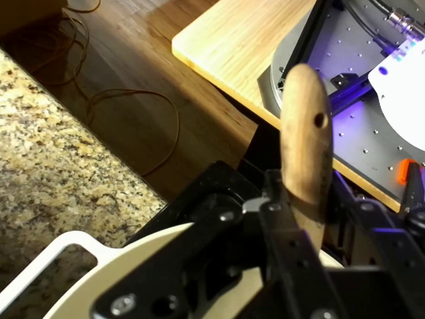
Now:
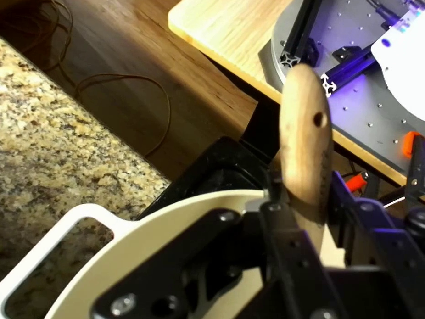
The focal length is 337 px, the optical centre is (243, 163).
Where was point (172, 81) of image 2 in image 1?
[182, 96]
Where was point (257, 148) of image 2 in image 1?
[256, 166]
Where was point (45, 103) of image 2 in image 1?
[51, 125]
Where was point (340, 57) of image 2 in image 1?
[338, 83]
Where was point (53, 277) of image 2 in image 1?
[49, 293]
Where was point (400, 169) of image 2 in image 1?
[394, 196]
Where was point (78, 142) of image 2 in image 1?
[80, 162]
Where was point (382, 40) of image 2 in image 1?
[379, 68]
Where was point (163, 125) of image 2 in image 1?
[172, 140]
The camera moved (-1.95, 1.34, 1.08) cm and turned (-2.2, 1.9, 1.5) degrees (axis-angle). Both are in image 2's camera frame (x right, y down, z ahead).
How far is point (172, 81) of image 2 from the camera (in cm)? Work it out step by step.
Same point in image 1: (182, 96)
Lens distortion: small
Without the rotation = (182, 96) rotated by (2.2, -1.9, -1.5) degrees = (168, 84)
Disparity in x = 168 − 172 = -4 px, too small to triangulate
Depth ≈ 147.4 cm
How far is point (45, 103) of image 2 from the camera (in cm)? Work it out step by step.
Same point in image 1: (51, 125)
Lens distortion: small
Without the rotation = (51, 125) rotated by (2.2, -1.9, -1.5) degrees = (34, 116)
Disparity in y = 116 − 103 = 13 px
Pixels from centre = 116 − 163 = -47 px
Depth = (focal length × move down − pixels from centre × move ahead) ÷ disparity = (337 × 1.34 − (-47) × 1.08) ÷ 13 = (451.58 − (-50.76)) ÷ 13 = 502.34 ÷ 13 = 38.6 cm
